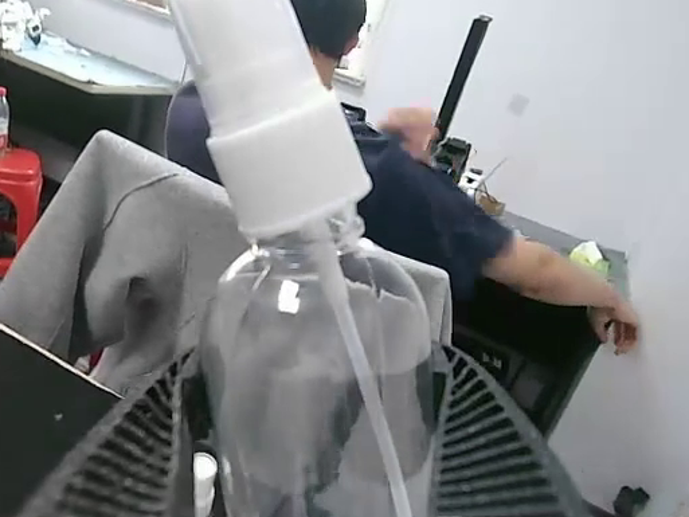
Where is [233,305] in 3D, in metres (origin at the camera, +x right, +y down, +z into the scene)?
(-0.022, 0.009, 0.121)

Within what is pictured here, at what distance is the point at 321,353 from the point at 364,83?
271.2 centimetres

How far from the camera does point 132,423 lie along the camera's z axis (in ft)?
0.345

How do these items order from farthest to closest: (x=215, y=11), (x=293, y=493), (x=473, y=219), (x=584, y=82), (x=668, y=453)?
1. (x=584, y=82)
2. (x=668, y=453)
3. (x=473, y=219)
4. (x=293, y=493)
5. (x=215, y=11)

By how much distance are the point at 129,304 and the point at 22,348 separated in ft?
0.682

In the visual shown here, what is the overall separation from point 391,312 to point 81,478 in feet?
0.199

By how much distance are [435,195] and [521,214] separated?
179.4 cm

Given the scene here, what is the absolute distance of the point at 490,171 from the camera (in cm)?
267.4

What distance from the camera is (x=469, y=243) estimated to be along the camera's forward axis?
3.359ft

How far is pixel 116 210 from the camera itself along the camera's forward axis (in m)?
0.800

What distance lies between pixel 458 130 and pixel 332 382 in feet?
8.726

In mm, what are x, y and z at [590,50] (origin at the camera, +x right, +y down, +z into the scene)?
(958, -814, 2422)

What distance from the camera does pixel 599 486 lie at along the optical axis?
7.858 ft

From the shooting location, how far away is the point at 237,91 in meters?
0.105

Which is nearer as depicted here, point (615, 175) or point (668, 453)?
point (668, 453)

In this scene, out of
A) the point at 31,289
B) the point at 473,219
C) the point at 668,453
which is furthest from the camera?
the point at 668,453

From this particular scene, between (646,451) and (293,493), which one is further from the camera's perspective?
(646,451)

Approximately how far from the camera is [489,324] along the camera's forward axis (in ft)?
7.916

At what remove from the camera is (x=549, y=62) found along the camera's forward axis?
2477 millimetres

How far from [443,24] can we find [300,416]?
104.37 inches

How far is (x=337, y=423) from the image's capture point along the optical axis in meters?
0.118

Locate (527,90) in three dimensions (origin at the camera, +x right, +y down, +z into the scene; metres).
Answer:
(0.749, -0.691, 2.534)

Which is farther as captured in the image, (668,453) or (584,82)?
(584,82)
